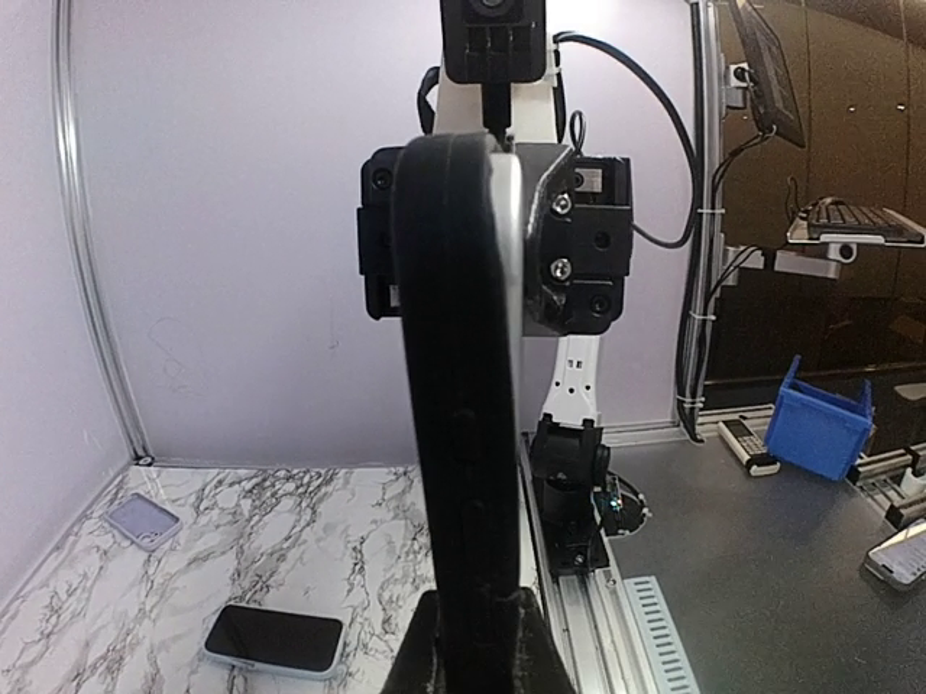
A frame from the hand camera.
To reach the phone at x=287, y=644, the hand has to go left.
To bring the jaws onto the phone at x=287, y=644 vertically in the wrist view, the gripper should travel 34.6 cm down.
